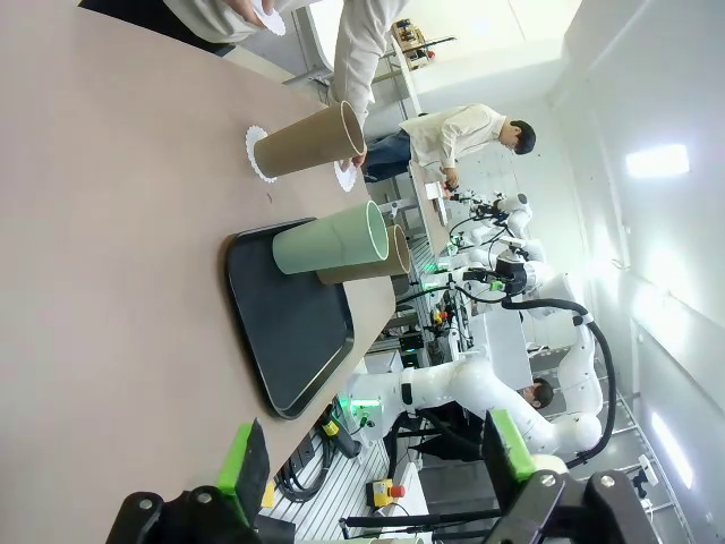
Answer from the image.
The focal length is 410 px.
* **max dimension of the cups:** 16.9 centimetres
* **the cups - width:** 7.2 centimetres
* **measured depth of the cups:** 57.1 centimetres
